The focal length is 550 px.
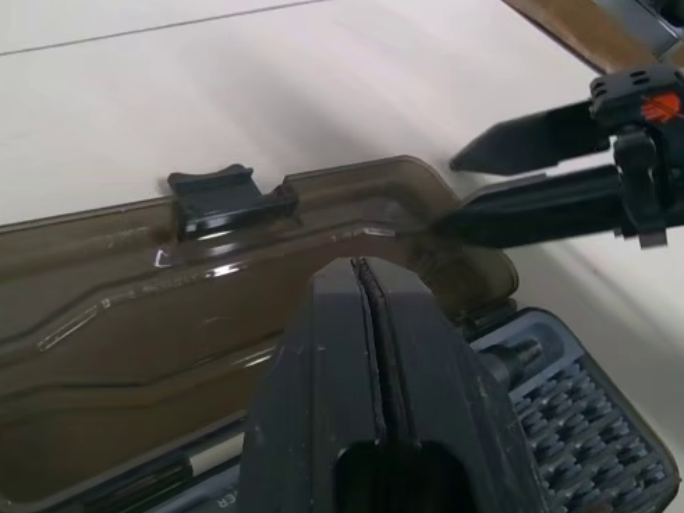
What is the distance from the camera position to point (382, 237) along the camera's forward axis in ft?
0.77

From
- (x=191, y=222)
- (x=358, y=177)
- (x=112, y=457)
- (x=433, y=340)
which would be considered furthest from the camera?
(x=358, y=177)

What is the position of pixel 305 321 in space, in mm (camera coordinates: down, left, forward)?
(9, 5, 75)

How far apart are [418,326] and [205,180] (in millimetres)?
157

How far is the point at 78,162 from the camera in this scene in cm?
20.2

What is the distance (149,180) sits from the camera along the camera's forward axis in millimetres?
211

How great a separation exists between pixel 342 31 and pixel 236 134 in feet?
0.48

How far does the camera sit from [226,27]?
0.30 meters

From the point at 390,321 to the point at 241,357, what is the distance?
113 millimetres

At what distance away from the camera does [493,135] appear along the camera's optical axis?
0.28 m

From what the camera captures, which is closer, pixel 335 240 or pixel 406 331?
pixel 406 331

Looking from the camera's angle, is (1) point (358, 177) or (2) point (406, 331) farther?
(1) point (358, 177)

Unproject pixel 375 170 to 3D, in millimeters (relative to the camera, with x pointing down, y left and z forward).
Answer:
(-41, -16, 264)

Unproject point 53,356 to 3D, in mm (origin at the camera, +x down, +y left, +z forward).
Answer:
(28, 81, 152)

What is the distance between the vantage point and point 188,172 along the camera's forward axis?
22.2 cm

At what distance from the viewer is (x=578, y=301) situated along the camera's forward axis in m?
0.27

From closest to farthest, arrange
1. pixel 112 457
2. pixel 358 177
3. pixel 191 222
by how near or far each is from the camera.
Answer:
pixel 112 457, pixel 191 222, pixel 358 177

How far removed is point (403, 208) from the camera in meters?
0.25

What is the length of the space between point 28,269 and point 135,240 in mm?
35

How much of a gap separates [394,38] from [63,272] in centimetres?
28.8

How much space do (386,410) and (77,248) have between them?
14.3cm

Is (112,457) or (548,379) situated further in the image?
(548,379)

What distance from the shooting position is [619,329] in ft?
0.89
